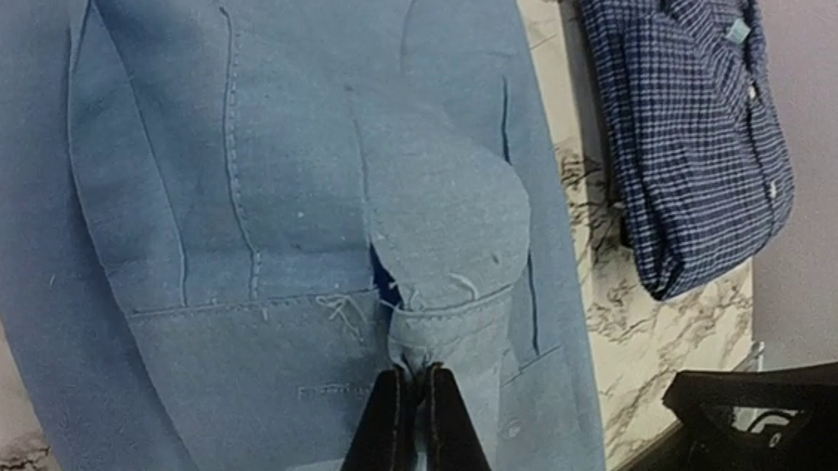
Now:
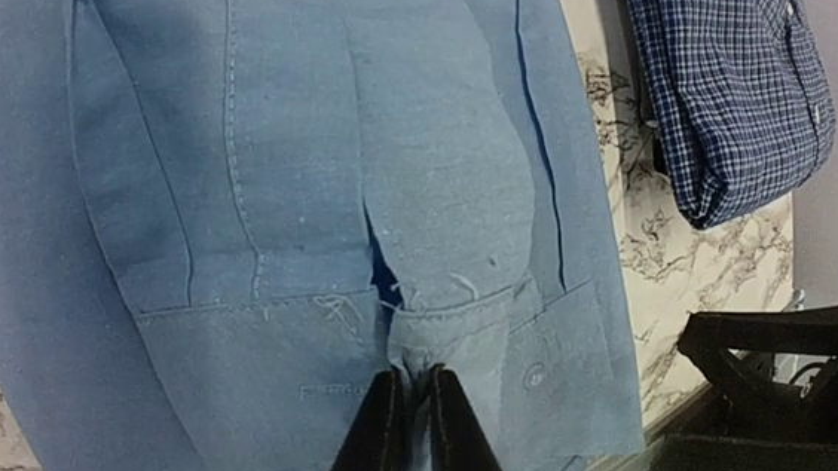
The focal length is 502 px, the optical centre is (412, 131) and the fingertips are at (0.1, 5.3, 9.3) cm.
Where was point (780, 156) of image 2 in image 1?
[736, 232]
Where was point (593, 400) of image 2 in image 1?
[562, 449]
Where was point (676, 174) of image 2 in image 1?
[639, 252]
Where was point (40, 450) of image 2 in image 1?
out of view
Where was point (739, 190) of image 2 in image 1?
[695, 267]
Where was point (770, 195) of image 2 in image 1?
[725, 267]
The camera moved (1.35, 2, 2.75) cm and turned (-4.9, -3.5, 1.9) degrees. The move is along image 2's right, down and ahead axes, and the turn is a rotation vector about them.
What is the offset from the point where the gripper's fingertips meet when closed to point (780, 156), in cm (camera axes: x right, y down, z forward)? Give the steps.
Match in image 1: (736, 232)
Lens distortion: too large to triangulate
Depth by eye ≈ 23.0 cm
Right of the camera ≈ 20.8 cm
Down from the camera ≈ 1.4 cm
Offset = (right, down, depth) − fingertips = (20.8, 1.4, 23.0) − (0.1, 5.3, 9.3) = (20.7, -3.9, 13.7) cm
Between the fingers? no
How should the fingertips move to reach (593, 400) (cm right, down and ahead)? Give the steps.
Match in image 1: (562, 449)
Lens distortion: too large to triangulate
Depth by eye ≈ 20.6 cm
Right of the camera ≈ 8.7 cm
Down from the camera ≈ 12.9 cm
Offset = (right, down, depth) − fingertips = (8.7, 12.9, 20.6) − (0.1, 5.3, 9.3) = (8.6, 7.6, 11.3) cm
Between the fingers? no
